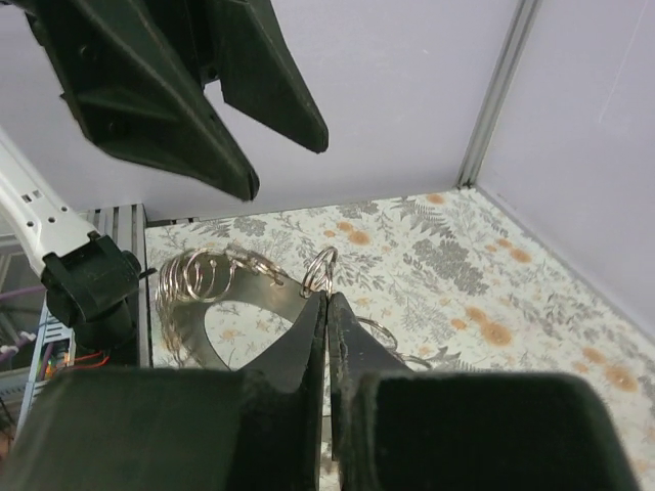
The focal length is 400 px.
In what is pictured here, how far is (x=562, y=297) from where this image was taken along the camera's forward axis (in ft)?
2.19

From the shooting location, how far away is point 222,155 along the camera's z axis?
14.3 cm

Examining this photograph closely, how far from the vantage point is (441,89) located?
80.5 centimetres

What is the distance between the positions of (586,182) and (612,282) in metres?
0.18

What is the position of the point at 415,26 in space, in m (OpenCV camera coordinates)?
(0.149, -0.397, 0.704)

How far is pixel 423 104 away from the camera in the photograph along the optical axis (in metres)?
0.81

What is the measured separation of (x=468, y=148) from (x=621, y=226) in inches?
14.65

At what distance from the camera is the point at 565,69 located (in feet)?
2.32

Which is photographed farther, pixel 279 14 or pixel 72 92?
pixel 279 14

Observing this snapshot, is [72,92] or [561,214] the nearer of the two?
[72,92]

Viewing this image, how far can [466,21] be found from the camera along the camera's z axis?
2.408 feet

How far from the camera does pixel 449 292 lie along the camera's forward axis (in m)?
0.65

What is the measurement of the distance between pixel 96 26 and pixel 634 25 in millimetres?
759

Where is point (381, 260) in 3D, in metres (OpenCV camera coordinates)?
(0.086, 0.018, 0.690)

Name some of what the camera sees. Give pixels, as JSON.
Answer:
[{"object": "keyring", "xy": [324, 270]}]

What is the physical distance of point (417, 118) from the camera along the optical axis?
830mm

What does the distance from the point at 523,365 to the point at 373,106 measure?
0.53 meters

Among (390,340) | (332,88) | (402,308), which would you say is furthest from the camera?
(332,88)
